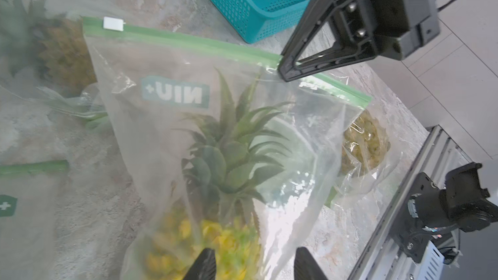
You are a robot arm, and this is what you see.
Input: Test item: indicate whether the bag located at (2, 207) is located left or right of the gripper.
Output: Left
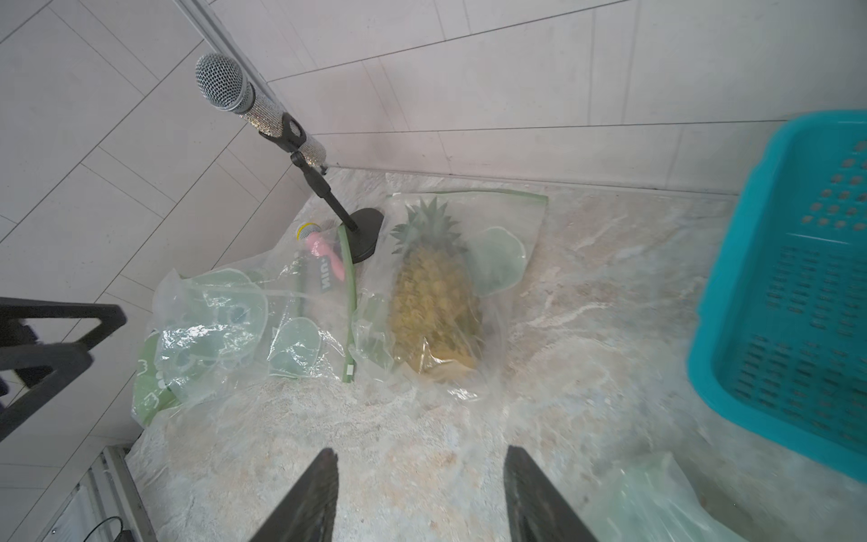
Input: Test item: indicate whether the teal basket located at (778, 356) is located left or right of the gripper.
Output: Right
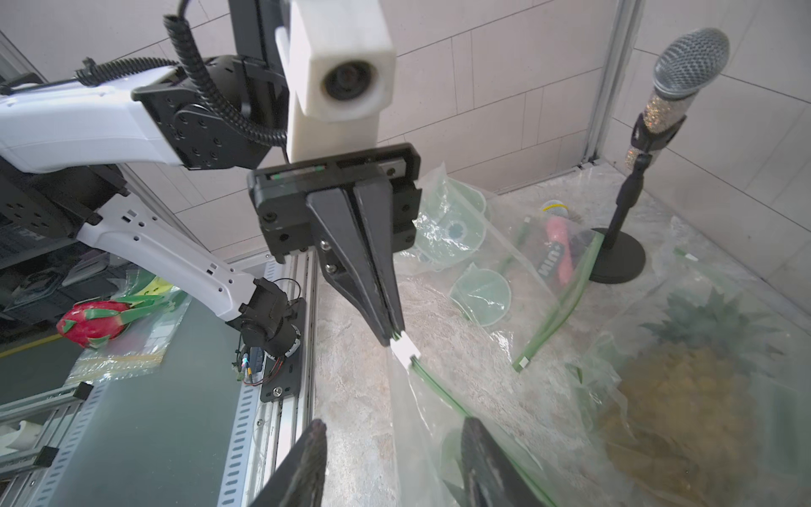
Input: Test item: indicate whether the pineapple located at (685, 448) is located left or right of the gripper.
Output: Right
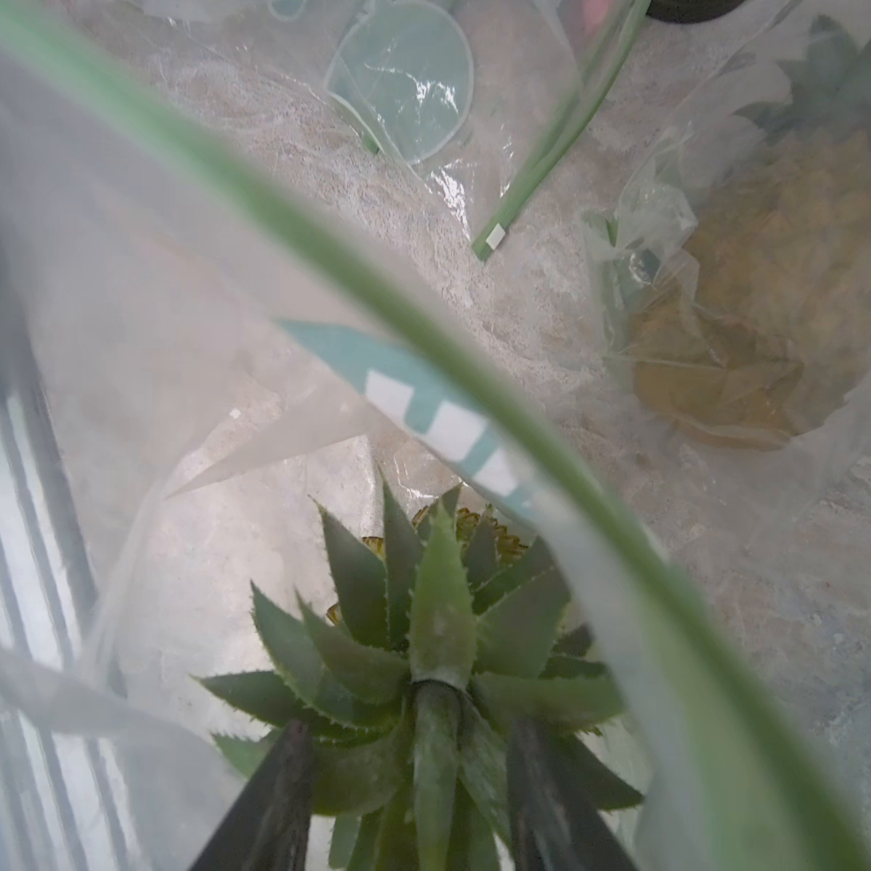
Input: Test item: indicate whether the pineapple located at (752, 358) is located left or right of the gripper.
Output: Right
